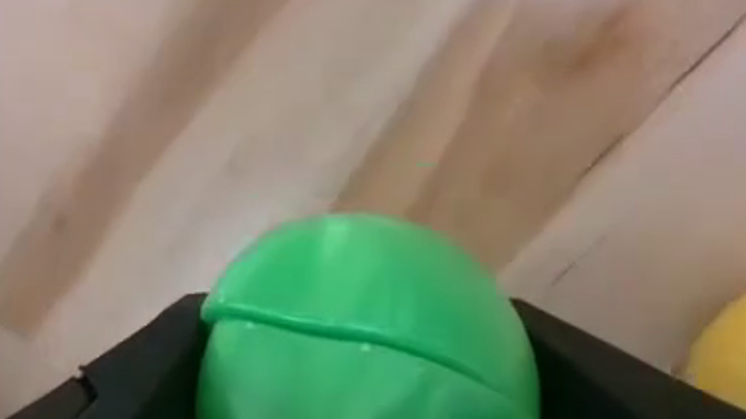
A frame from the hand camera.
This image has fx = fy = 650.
Operator: Are my finger tips less than 3 inches off from the round green plastic fruit near [364, 386]? (yes/no)
Robot: Yes
